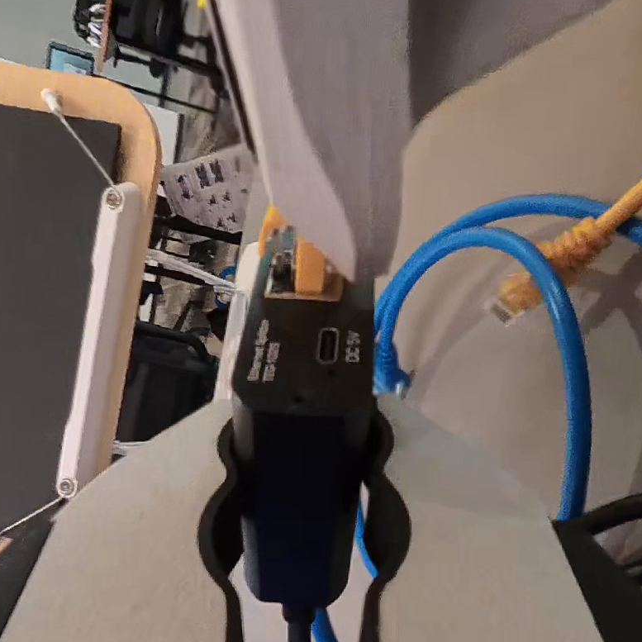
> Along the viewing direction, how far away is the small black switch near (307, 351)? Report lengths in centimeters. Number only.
10.5
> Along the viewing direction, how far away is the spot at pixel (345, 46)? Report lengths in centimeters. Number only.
7.0
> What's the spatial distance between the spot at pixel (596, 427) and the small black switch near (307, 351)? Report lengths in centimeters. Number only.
12.2
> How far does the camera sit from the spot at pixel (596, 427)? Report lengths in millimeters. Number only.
192
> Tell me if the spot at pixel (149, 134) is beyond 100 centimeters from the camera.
No.
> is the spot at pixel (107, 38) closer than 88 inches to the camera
No.
